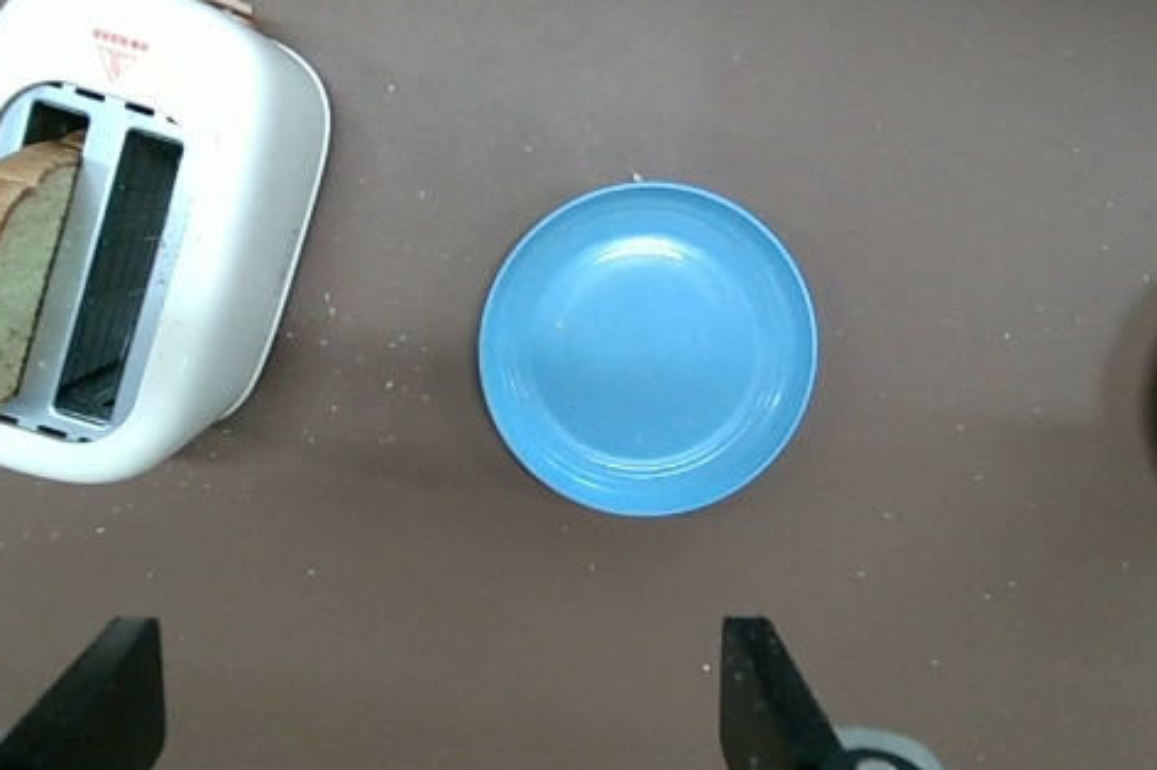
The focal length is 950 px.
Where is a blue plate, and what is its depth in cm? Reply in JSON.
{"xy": [651, 323], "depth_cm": 56.9}
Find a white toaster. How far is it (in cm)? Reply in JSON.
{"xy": [199, 116], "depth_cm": 39.8}
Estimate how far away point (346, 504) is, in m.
0.58
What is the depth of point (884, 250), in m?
0.58
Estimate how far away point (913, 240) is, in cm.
57.9
